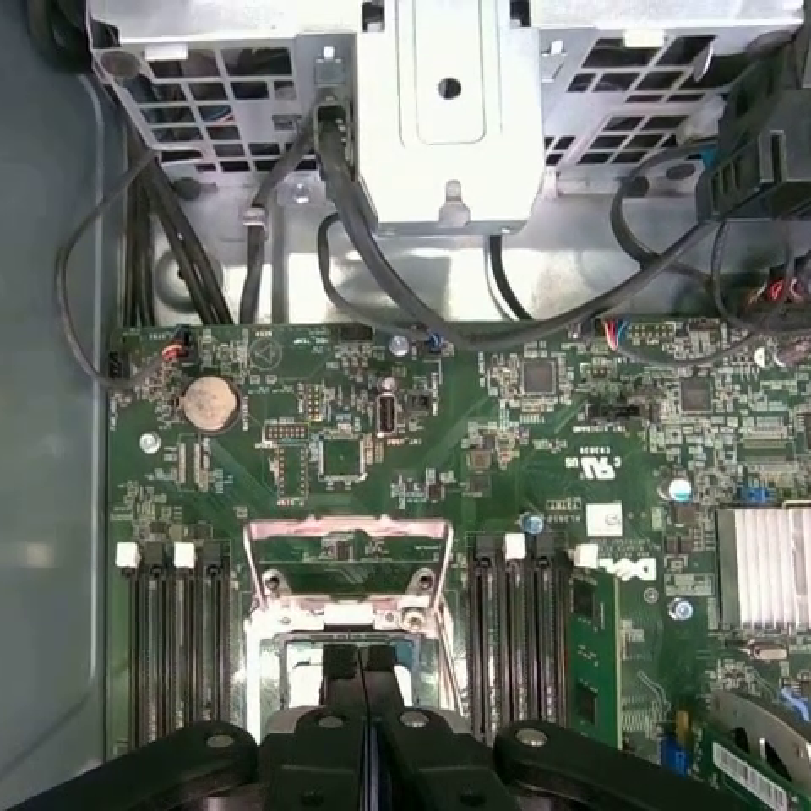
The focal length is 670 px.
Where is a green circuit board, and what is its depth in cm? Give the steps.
Position in the image: (321, 423)
Edges: (484, 733), (489, 353)
Apparent size = √((489 − 484)² + (733 − 353)²) = 380 px
True size ≈ 13.8 cm
Depth = focal length × true size ÷ apparent size = 670 × 13.8 ÷ 380 = 24.3 cm
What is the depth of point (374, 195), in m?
0.174
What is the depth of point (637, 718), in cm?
24.0
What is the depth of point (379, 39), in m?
0.177
